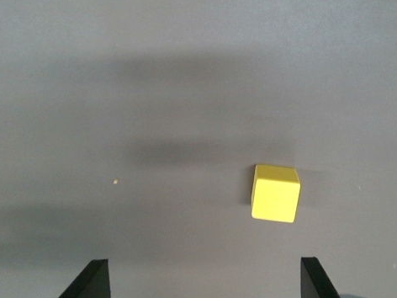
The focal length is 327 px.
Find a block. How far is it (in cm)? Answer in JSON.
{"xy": [275, 193], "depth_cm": 37.1}
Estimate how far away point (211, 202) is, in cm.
43.1
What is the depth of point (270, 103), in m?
0.387
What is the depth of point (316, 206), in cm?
42.4
